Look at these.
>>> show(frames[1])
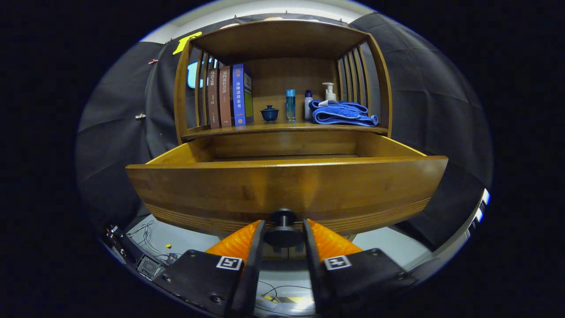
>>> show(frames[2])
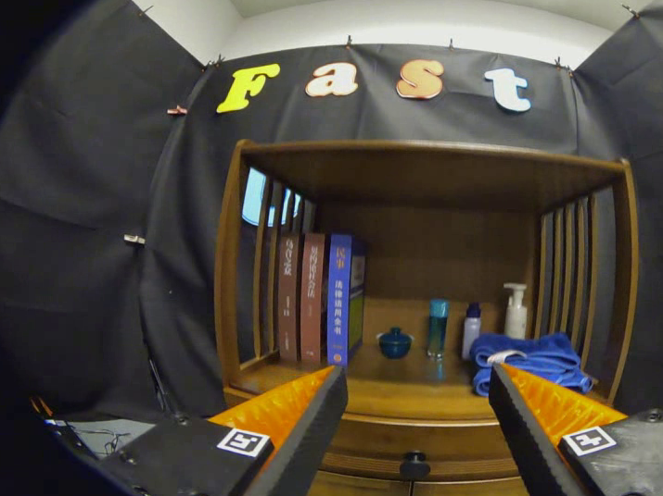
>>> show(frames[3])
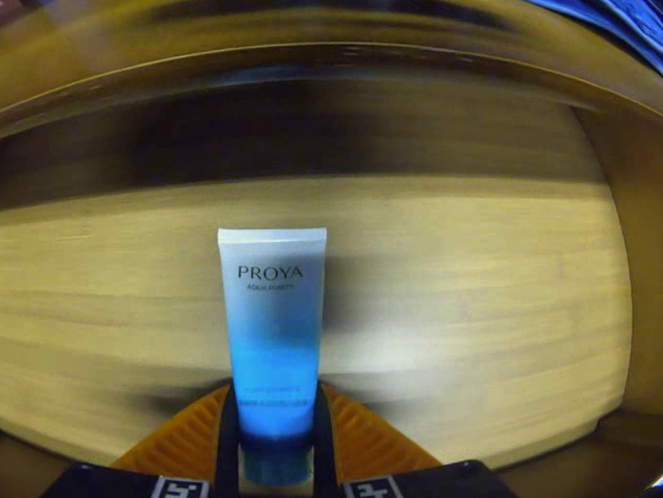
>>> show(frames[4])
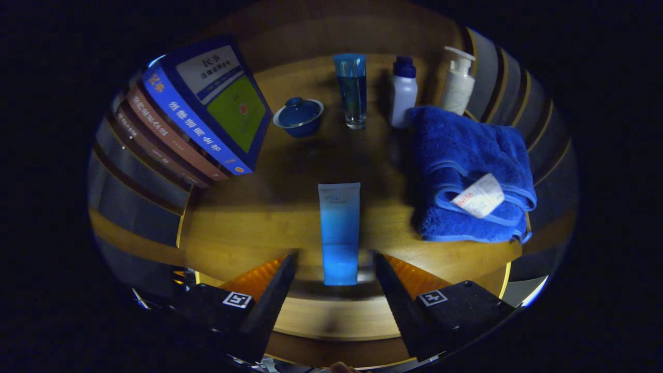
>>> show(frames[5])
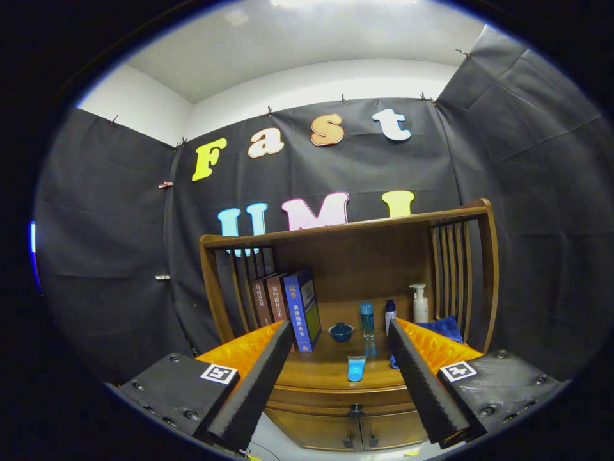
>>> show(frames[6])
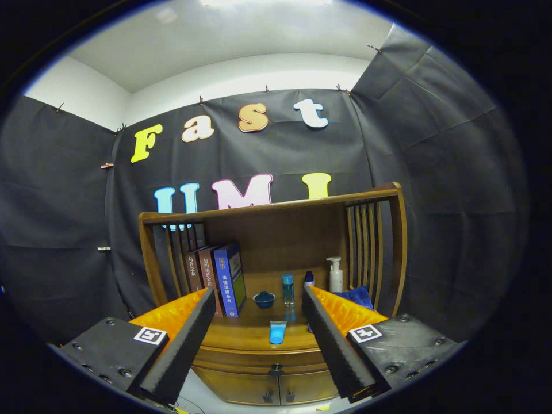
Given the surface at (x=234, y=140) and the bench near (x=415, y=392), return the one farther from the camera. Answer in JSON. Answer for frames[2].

{"answer": "surface at (x=234, y=140)"}

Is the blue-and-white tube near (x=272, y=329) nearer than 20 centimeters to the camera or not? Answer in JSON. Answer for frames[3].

{"answer": true}

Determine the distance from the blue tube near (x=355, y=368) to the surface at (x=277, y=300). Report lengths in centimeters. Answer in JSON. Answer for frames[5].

{"answer_cm": 28.1}

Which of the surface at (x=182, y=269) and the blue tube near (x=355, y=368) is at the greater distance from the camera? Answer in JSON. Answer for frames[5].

{"answer": "surface at (x=182, y=269)"}

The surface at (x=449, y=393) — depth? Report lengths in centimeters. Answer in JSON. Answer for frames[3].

{"answer_cm": 14.2}

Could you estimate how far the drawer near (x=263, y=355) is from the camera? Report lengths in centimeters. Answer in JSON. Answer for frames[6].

{"answer_cm": 29.4}

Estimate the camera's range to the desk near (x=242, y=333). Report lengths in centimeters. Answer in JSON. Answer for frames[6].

{"answer_cm": 39.3}

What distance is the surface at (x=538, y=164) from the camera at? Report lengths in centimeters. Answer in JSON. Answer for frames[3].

{"answer_cm": 17.1}

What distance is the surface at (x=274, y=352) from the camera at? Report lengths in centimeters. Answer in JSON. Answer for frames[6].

{"answer_cm": 30.1}

